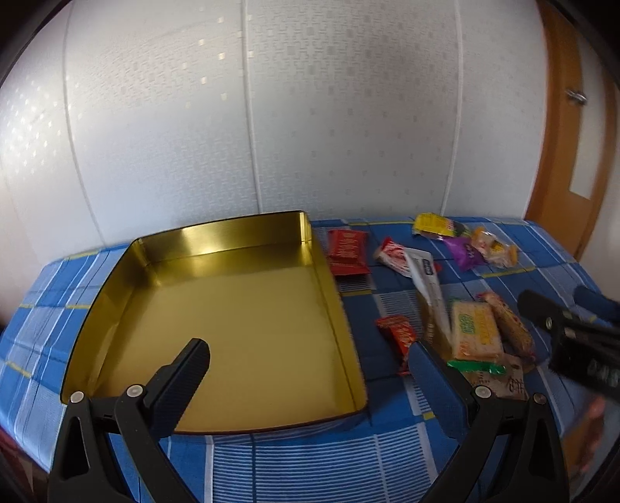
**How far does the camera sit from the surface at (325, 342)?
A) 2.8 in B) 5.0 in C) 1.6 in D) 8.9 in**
D

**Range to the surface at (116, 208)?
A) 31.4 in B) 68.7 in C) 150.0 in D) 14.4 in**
D

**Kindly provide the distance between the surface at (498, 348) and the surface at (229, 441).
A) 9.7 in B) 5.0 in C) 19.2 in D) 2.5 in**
A

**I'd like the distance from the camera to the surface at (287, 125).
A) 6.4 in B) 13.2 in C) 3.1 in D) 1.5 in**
B

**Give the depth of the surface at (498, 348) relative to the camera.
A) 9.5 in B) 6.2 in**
B

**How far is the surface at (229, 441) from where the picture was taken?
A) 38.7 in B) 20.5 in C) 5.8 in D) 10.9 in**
C

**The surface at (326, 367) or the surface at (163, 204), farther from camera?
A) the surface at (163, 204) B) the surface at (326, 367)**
A

